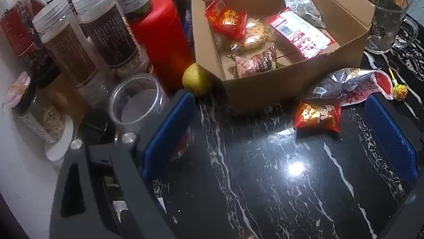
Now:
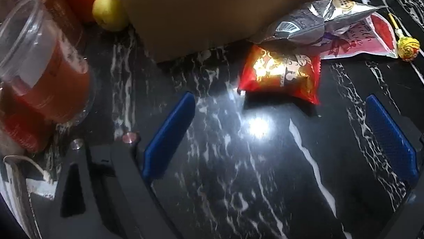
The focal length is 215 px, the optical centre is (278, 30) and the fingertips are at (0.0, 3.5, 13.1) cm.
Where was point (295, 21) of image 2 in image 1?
[323, 86]
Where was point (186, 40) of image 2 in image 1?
[257, 102]
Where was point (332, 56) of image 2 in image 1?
[348, 103]
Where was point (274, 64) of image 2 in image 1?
[313, 111]
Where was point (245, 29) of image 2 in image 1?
[292, 92]
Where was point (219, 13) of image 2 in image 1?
[279, 86]
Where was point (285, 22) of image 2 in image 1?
[317, 87]
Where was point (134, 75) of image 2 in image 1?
[221, 124]
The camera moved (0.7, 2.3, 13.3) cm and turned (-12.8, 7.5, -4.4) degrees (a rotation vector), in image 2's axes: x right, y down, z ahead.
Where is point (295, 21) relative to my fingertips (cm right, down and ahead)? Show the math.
In image 1: (323, 86)
Lens distortion: too large to triangulate
Estimated depth ~ 17.5 cm
Right of the camera = (x - centre x) * depth / focal length = (295 - 278) * 17.5 / 215 = 1.4 cm
Down from the camera = (y - centre y) * depth / focal length = (21 - 30) * 17.5 / 215 = -0.7 cm
Offset = (right, down, depth) - fingertips = (1.4, -0.7, 17.5) - (0.0, 3.5, 13.1) = (1.4, -4.2, 4.4) cm
Would the fingertips close on that exact spot? no
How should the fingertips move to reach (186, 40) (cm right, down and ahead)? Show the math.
In image 1: (257, 102)
Lens distortion: too large to triangulate
Estimated depth ~ 18.1 cm
Right of the camera ~ -8.2 cm
Down from the camera ~ 0.9 cm
Offset = (right, down, depth) - fingertips = (-8.2, 0.9, 18.1) - (0.0, 3.5, 13.1) = (-8.2, -2.6, 5.0) cm
Would the fingertips close on that exact spot? no
